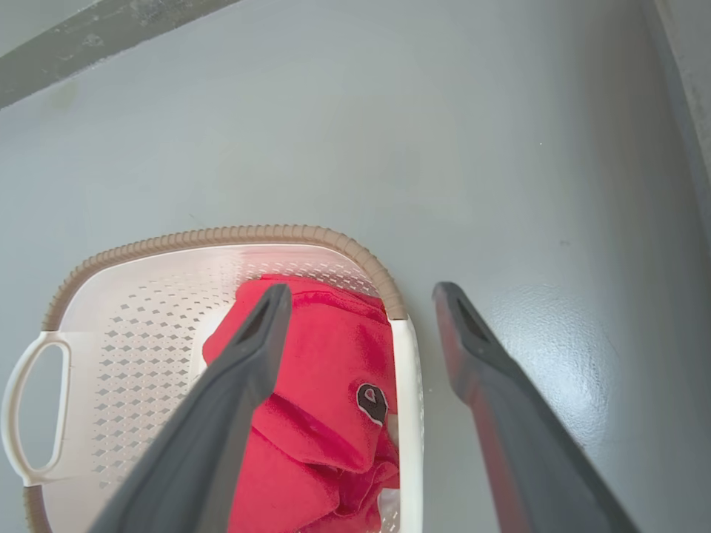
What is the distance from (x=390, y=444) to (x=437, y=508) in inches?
3.05

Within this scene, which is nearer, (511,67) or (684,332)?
(684,332)

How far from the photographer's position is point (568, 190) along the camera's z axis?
11.36 inches

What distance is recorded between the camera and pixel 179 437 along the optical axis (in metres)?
0.062

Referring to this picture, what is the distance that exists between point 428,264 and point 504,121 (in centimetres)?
14.4

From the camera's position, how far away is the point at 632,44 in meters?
0.294

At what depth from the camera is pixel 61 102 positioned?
604 mm

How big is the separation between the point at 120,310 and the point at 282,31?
375 mm

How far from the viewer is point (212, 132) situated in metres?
0.449

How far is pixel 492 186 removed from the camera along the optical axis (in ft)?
1.021

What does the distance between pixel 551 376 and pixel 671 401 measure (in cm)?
7.3

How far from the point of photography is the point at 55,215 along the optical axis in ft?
1.758

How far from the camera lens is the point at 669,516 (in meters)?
0.224

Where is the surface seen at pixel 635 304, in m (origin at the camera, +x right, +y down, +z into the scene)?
(0.197, 0.027, 0.256)

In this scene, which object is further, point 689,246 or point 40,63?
point 40,63

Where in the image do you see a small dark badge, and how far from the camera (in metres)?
(372, 400), 0.234 metres

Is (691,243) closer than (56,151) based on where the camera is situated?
Yes

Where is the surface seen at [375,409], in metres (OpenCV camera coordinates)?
(0.013, 0.092, 0.232)
